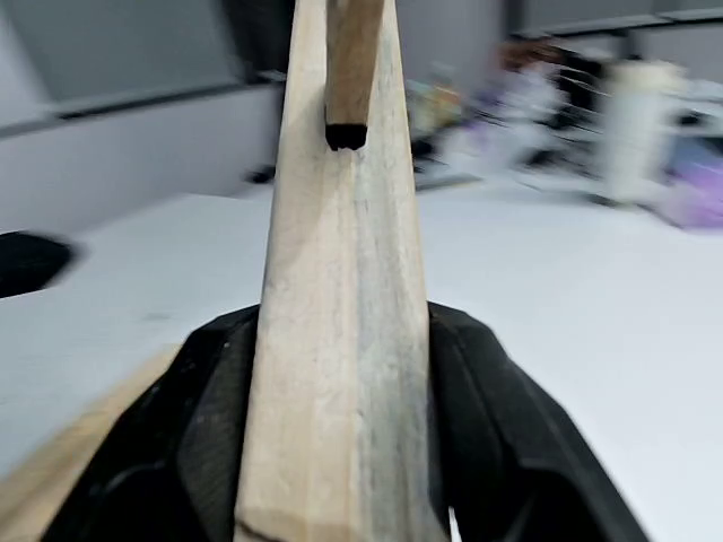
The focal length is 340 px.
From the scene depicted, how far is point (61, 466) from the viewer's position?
241 millimetres

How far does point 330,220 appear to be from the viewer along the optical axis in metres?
0.09

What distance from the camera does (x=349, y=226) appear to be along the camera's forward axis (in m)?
0.09

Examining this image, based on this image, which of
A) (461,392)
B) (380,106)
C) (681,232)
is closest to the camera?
(461,392)

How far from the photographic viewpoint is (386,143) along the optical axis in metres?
0.10

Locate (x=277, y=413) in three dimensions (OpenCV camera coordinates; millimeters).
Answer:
(-16, 24, 68)

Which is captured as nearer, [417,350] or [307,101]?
[417,350]

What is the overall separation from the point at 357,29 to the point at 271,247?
0.05m

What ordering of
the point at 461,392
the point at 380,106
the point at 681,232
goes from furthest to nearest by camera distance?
1. the point at 681,232
2. the point at 380,106
3. the point at 461,392

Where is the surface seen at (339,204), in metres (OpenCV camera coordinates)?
(-0.004, -0.022, 0.089)

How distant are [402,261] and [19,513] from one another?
304mm

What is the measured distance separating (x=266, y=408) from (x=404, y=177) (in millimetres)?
67

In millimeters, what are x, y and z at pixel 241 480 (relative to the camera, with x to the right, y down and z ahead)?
(-21, 35, 63)

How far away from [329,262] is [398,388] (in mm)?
33

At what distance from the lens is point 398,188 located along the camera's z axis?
0.09 metres

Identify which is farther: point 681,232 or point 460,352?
point 681,232

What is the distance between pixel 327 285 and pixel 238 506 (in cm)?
4.6

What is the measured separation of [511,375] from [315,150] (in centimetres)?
7.5

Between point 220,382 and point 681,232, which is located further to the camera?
point 681,232

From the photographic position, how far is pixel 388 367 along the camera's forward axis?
0.234 feet

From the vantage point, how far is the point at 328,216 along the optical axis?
0.287 feet

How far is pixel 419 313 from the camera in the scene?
77mm

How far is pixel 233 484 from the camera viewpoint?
63mm
